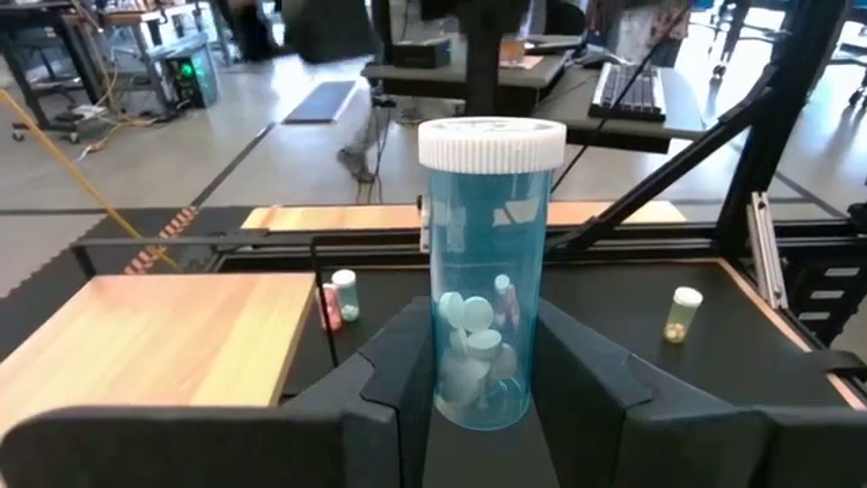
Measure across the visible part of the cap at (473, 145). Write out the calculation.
Real size: about 2.5 cm
Endpoints: (419, 145), (564, 145)
Size in the image = 564 - 419 = 145 px
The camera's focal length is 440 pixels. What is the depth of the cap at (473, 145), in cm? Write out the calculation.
Distance = focal length * real size / size in the image = 440 * 2.5 / 145 = 7.6 cm
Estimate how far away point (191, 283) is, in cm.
36.9
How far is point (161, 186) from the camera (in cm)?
274.8
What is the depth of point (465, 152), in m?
0.07
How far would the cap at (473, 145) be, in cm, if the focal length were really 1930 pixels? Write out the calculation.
Distance = focal length * real size / size in the image = 1930 * 2.5 / 145 = 33.3 cm
